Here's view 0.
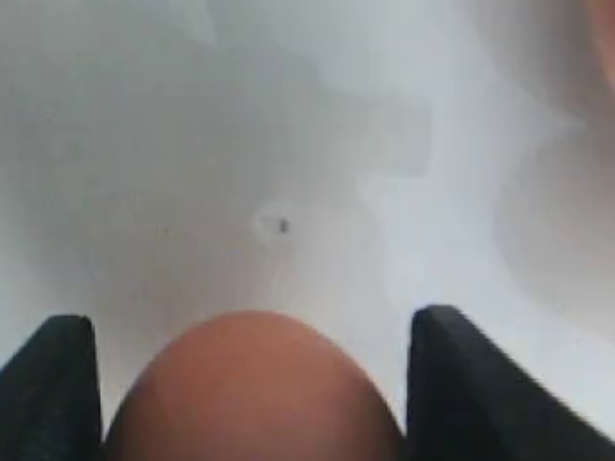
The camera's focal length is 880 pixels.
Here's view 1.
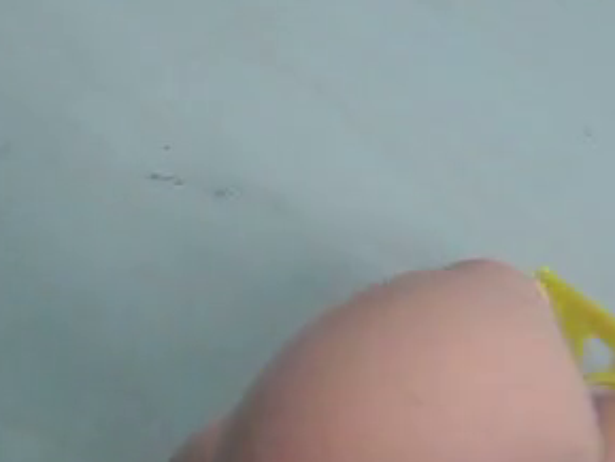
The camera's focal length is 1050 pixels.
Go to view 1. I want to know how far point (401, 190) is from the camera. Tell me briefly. Roughly 0.357 meters.
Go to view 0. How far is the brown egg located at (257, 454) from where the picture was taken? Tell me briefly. It's roughly 0.098 meters from the lens.
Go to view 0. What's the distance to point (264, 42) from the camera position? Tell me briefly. That's 0.122 meters.
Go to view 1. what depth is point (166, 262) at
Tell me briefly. About 0.349 meters from the camera.
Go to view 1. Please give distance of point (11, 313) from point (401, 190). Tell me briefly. Around 0.133 meters, point to point.
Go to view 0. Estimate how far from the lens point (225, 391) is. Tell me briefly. The camera is 0.102 meters from point (225, 391).
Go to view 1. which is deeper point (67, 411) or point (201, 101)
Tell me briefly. Point (201, 101) is farther.
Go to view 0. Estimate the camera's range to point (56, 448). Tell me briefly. About 0.098 meters from the camera.
